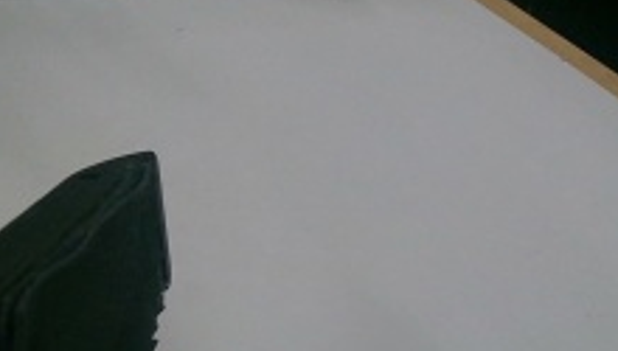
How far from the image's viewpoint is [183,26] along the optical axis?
1.131ft

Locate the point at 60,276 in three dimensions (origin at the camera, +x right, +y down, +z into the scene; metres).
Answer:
(-0.025, 0.010, 0.066)

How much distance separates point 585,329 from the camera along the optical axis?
249mm

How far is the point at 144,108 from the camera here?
0.284 meters

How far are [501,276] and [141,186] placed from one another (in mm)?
211

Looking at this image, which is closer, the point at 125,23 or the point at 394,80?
the point at 125,23

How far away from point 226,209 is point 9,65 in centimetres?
12.0

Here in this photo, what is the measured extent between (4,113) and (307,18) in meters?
0.196

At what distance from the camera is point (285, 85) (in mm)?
326

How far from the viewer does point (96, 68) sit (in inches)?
11.70

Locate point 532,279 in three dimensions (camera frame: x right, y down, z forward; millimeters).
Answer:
(99, 46, 264)

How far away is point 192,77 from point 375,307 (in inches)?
5.94

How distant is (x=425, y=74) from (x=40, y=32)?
0.706 feet

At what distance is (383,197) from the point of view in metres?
0.279

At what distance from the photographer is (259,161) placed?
0.277 metres

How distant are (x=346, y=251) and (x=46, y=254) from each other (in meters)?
0.189

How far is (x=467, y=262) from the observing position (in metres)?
0.262

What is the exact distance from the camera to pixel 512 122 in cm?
36.3

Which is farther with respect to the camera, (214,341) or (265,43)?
(265,43)

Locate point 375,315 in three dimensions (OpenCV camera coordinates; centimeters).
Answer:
(2.5, 5.2, 22.8)

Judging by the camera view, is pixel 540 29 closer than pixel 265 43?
No

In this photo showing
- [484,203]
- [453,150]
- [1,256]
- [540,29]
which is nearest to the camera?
[1,256]

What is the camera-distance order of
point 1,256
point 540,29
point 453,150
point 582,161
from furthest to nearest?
point 540,29
point 582,161
point 453,150
point 1,256
